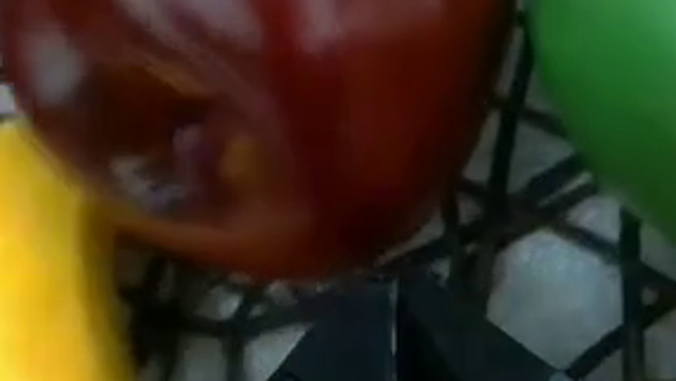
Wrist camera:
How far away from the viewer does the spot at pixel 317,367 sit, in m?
0.076

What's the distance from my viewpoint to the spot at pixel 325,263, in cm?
12.7

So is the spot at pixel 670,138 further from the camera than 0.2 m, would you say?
nope

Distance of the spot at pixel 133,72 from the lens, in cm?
11.3

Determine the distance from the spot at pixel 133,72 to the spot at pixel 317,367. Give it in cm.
5.8

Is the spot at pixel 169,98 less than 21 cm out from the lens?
yep

